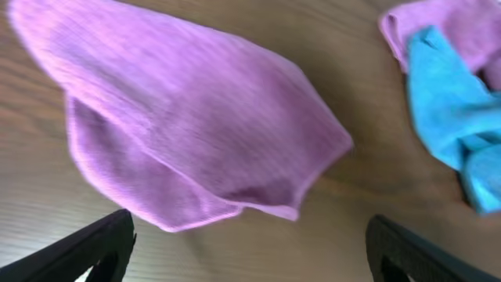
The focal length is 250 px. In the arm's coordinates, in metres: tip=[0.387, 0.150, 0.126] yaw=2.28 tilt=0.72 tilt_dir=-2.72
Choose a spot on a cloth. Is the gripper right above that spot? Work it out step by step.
Cloth: pixel (207, 135)
Spot straight below the gripper: (210, 218)
Offset right in the image ≈ -0.007 m
Offset up in the image ≈ 0.073 m
Image right, in the arm's axes = (cos(yaw), sin(yaw)) = (cos(2.28), sin(2.28)) = (-0.651, 0.759)
Image up, in the arm's axes = (-sin(yaw), cos(yaw)) = (-0.759, -0.651)
Move = offset right × image right + offset up × image up = -0.007 × (-0.651, 0.759) + 0.073 × (-0.759, -0.651) = (-0.051, -0.053) m
Goal = tip + move = (0.387, 0.150) + (-0.051, -0.053) = (0.336, 0.097) m
Length of the move = √((-0.051)² + (-0.053)²) = 0.074 m
Lined up (within 0.02 m)? 0.074 ≥ 0.02, so no
